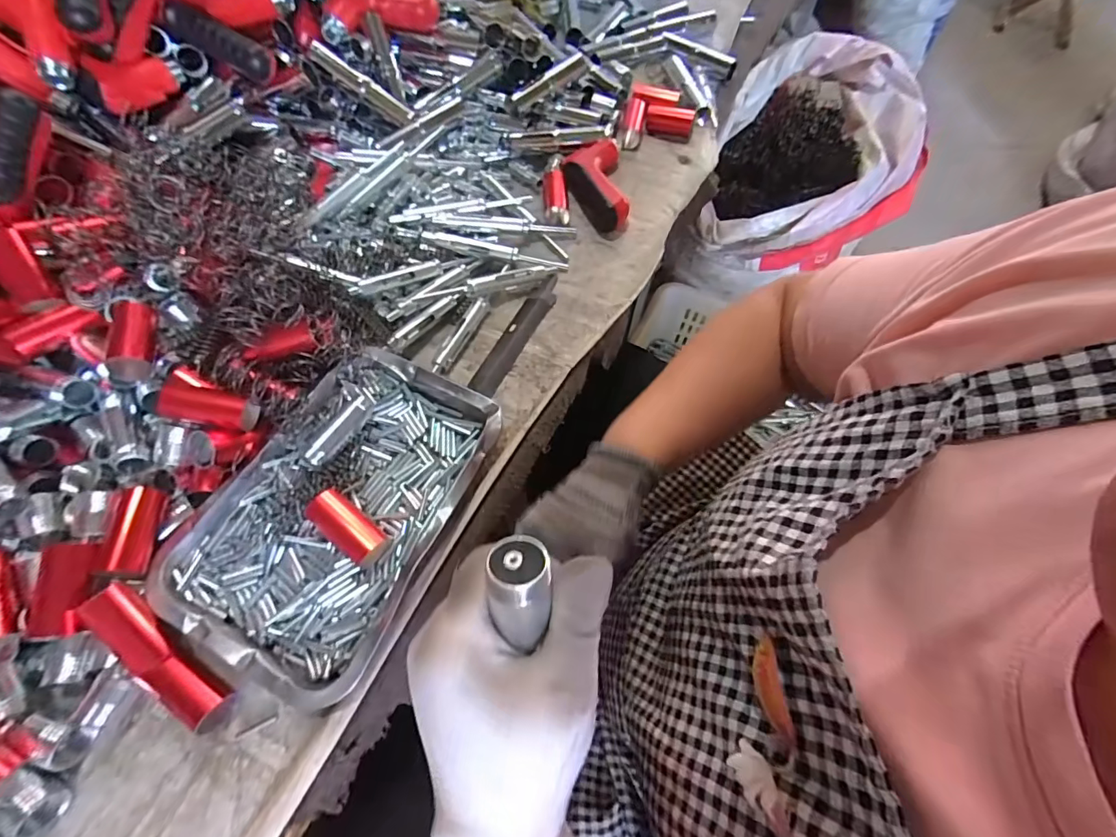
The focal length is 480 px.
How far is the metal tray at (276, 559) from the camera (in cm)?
39.1
